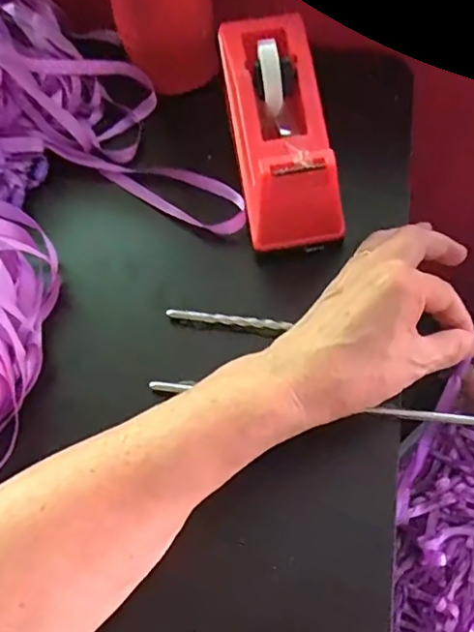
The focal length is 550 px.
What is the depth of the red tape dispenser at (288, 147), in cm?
36.6
